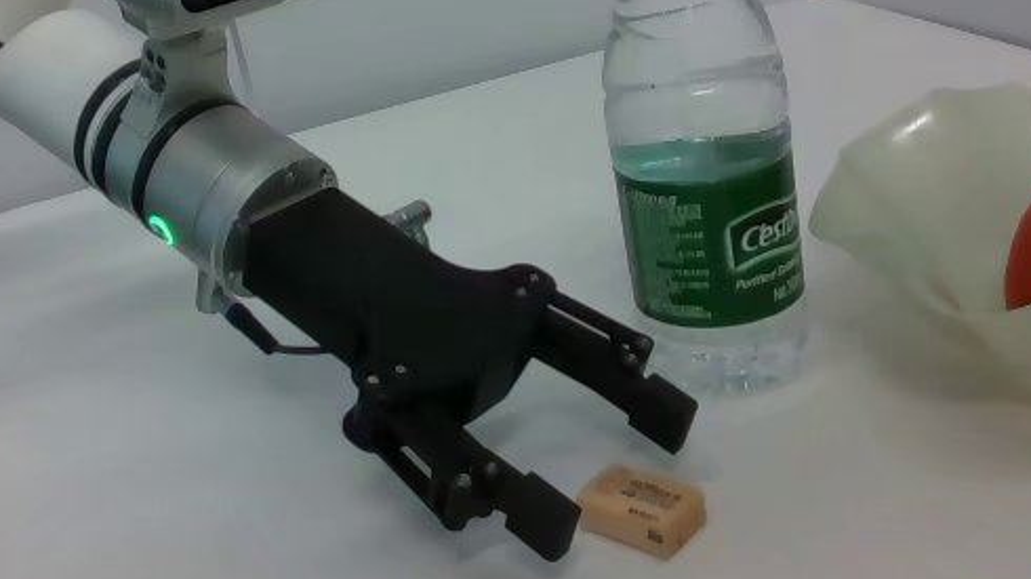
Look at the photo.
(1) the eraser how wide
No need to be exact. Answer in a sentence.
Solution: The eraser is approximately 1 inch in width.
